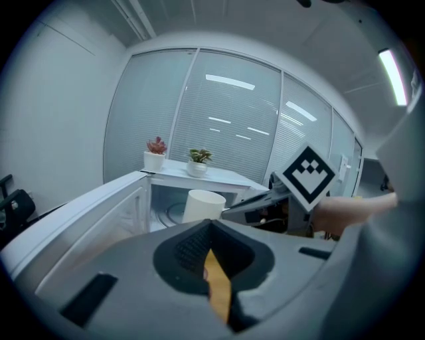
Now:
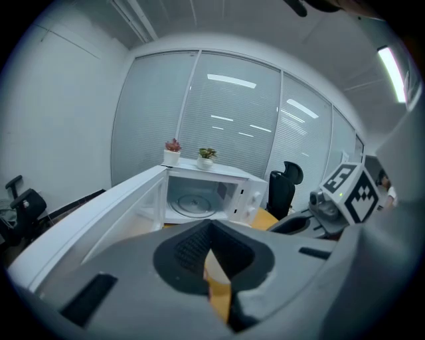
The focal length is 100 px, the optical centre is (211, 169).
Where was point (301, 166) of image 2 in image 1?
hidden
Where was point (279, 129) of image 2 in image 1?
[279, 131]
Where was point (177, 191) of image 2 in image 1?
[166, 199]
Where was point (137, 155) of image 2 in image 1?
[129, 157]
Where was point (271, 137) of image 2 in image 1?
[270, 140]
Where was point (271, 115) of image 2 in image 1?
[270, 117]
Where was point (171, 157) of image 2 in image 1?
[153, 161]
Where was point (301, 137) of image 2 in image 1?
[300, 141]
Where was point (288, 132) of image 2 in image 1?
[287, 135]
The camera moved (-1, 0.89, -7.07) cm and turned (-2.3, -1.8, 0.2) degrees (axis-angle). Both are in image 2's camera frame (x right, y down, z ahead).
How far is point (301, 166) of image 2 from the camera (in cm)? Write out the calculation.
Same point in image 1: hidden, so can't triangulate
Estimated depth ≈ 108.8 cm
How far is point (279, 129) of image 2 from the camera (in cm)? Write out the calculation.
Same point in image 1: (279, 131)
Lens distortion: too large to triangulate
Estimated depth ≈ 101.4 cm
